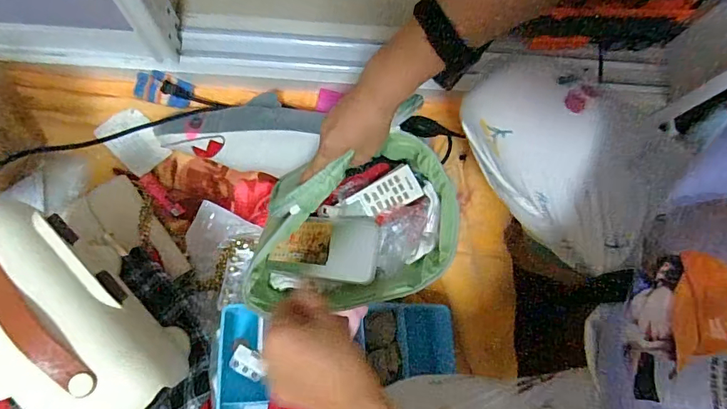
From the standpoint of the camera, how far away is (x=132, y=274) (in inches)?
22.66

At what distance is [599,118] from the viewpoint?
41.2cm

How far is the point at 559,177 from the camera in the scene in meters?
0.441

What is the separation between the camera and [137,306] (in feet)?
1.809

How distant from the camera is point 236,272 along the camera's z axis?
663 mm

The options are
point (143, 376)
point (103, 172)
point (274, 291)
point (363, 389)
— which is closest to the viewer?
point (363, 389)

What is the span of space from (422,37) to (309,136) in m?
0.302

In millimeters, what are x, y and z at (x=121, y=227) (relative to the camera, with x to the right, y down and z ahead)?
(-352, 33, 648)

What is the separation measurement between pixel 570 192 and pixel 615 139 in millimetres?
63

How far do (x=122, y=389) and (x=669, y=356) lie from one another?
1.289 ft

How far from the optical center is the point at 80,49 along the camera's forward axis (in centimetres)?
67.3

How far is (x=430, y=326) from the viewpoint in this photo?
0.632 m

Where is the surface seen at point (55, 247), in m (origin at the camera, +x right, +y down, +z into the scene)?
(-0.261, 0.036, 0.377)

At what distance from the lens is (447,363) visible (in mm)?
615

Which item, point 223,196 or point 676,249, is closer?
point 676,249

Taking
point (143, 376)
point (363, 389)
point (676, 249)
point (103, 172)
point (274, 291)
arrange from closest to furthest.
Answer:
1. point (676, 249)
2. point (363, 389)
3. point (143, 376)
4. point (274, 291)
5. point (103, 172)

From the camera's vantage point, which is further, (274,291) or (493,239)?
(493,239)

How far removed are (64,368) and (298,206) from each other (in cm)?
26.1

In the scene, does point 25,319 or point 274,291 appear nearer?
point 25,319

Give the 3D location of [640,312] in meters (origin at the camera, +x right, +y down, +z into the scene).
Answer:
(0.192, 0.075, 0.312)

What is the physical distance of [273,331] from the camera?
34.8 centimetres

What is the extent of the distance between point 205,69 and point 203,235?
0.852ft

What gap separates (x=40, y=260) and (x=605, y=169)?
50.5 cm
